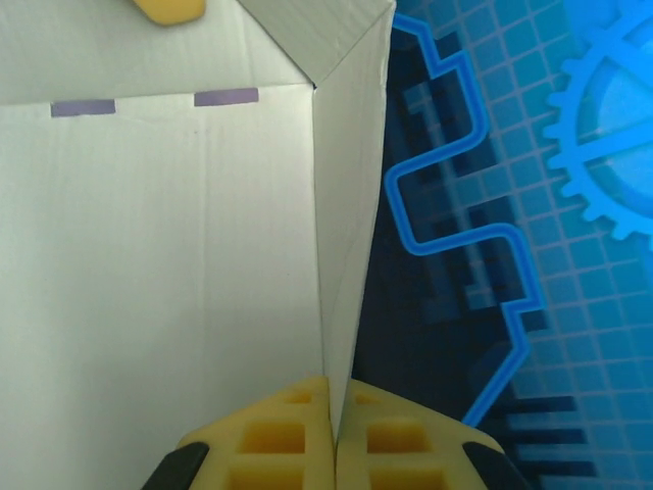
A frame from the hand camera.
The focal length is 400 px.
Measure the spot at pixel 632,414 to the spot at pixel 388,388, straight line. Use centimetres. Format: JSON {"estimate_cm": 30.8}
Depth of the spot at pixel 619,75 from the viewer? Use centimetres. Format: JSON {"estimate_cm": 42.7}
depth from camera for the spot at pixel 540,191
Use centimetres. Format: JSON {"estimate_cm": 48.0}
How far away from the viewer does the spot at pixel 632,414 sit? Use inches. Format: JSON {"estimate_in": 18.4}
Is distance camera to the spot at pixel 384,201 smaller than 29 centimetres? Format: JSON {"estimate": false}
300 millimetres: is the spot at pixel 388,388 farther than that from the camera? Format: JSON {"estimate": true}
